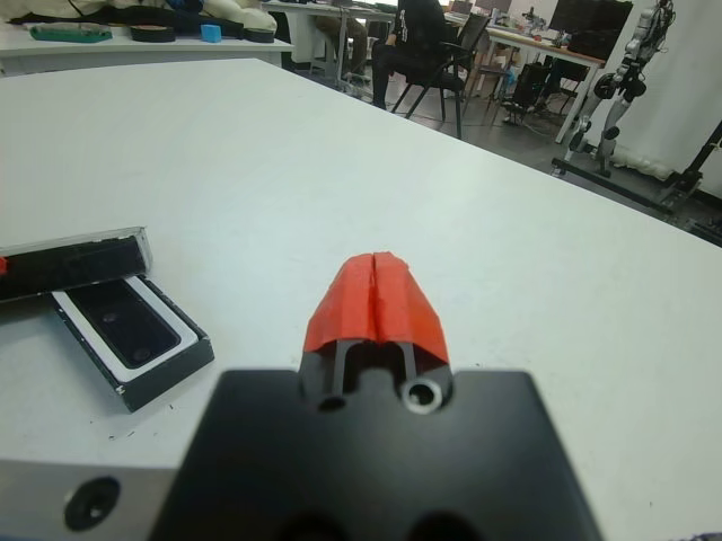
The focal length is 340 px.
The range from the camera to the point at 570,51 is 133 inches.
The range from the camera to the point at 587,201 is 19 inches.
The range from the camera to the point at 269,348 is 9 inches.
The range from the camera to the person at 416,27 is 111 inches.
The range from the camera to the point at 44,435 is 6 inches.
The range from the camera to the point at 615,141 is 118 inches.
